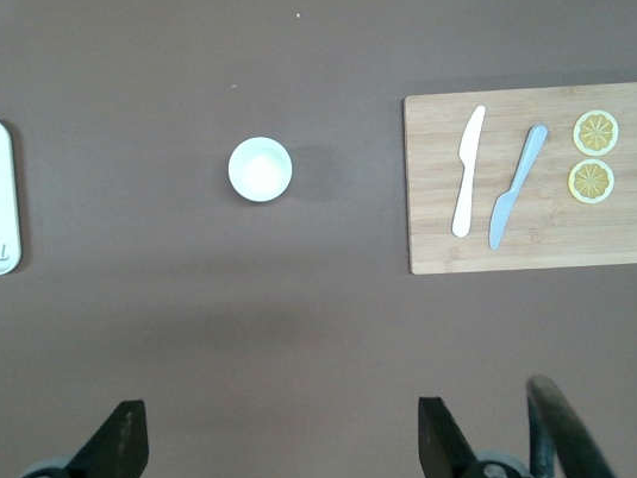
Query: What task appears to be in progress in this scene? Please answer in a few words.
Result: Tabletop manipulation of kitchen items.
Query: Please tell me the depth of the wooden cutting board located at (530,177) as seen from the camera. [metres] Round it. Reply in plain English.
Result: The distance between the lens and the wooden cutting board located at (530,177) is 0.61 meters.
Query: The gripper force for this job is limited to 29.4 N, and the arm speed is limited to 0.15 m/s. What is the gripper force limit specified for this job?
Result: The gripper force limit is 29.4 N.
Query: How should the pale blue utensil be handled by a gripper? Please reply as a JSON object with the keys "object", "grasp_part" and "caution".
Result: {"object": "pale blue knife", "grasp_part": "handle", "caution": "Close the fingers across the handle and avoid disturbing the neighbouring knife and lemon slices."}
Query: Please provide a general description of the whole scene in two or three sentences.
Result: A plain grey-brown surface is viewed from above, with a wooden board on the right holding two knives, one whitish and one pale blue, and two lemon slices. A small round white object resembling a cup or bowl stands near the middle, and a pale object with rounded corners is partly visible at the left edge. Dark gripper parts appear along the bottom of the image.
